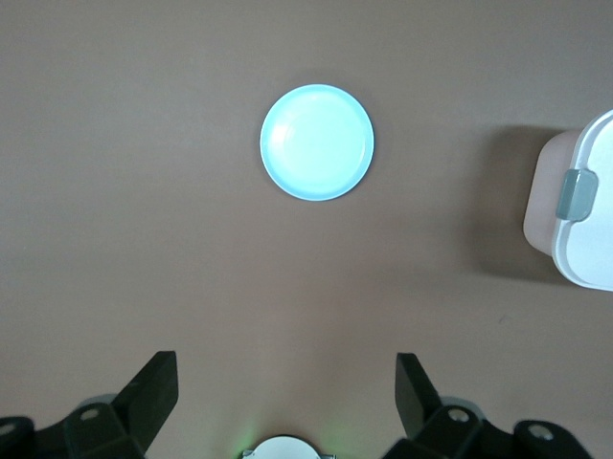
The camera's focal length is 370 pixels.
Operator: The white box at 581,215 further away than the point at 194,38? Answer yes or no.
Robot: No.
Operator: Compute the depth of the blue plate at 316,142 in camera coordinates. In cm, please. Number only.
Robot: 61.8
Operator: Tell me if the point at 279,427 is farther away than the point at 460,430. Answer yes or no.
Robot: Yes.
